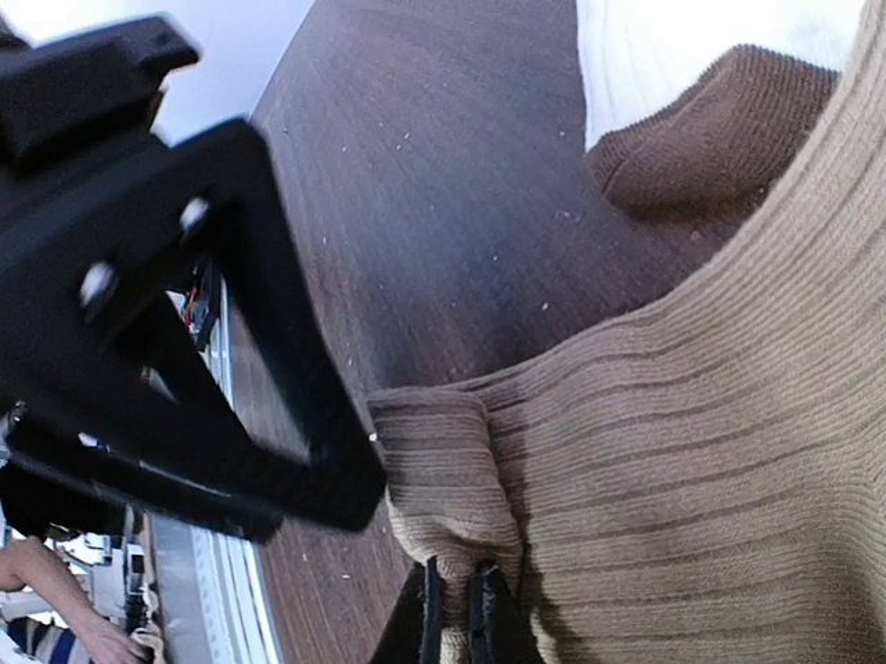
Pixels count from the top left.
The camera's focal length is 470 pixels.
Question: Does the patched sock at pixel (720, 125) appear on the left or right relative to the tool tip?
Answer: Right

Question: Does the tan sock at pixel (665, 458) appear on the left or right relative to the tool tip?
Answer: Right

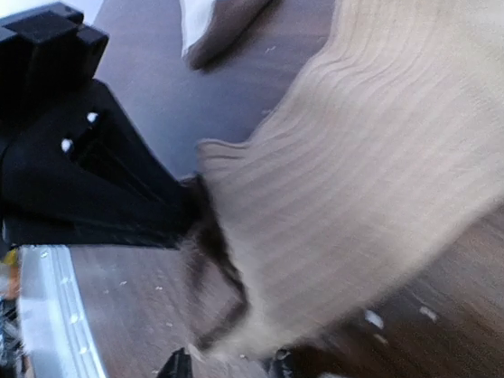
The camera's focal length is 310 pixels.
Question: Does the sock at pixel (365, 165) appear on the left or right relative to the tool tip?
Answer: Right

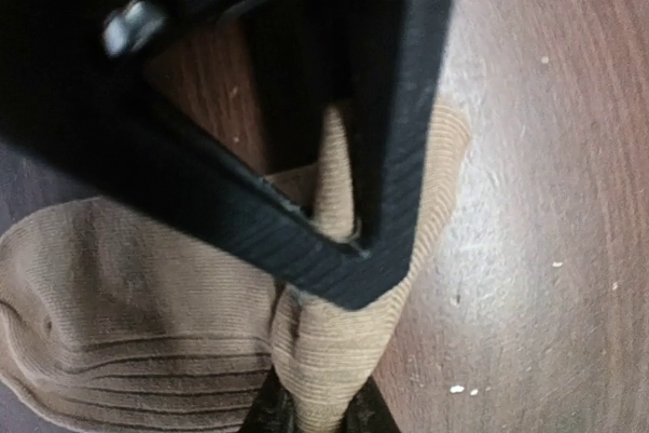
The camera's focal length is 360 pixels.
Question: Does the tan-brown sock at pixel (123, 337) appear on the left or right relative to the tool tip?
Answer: Left

